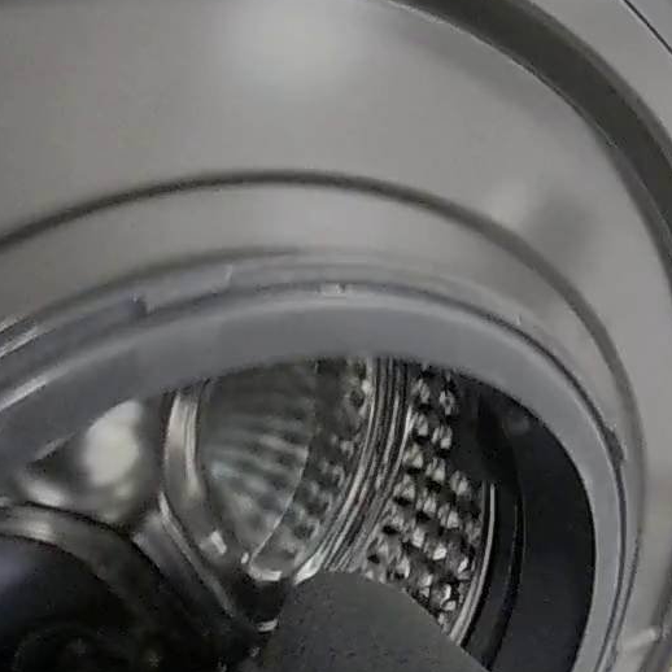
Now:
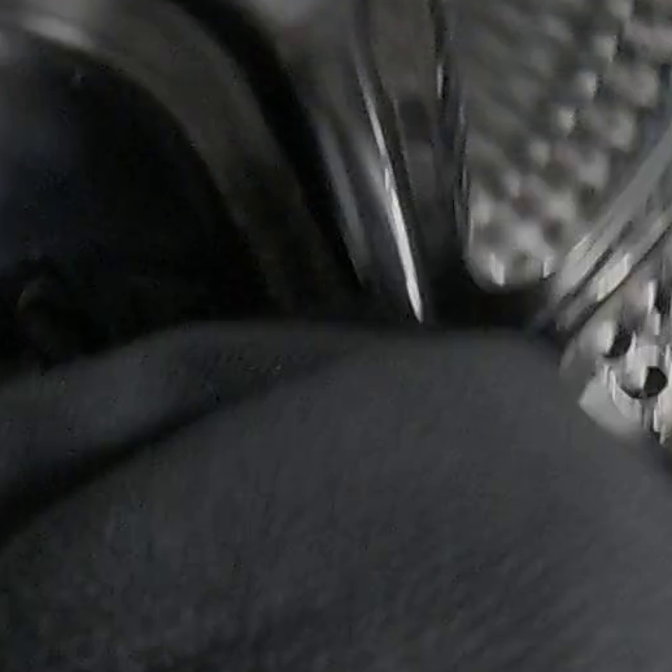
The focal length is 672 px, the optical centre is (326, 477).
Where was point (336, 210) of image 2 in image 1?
[171, 576]
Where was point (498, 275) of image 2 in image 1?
[270, 576]
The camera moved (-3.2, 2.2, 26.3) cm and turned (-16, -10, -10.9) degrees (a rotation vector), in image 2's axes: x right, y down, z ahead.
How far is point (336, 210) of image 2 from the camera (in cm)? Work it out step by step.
Match in image 1: (171, 576)
Lens distortion: too large to triangulate
Depth ≈ 25.1 cm
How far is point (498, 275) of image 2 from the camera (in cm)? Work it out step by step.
Match in image 1: (270, 576)
Lens distortion: too large to triangulate
Depth ≈ 31.6 cm
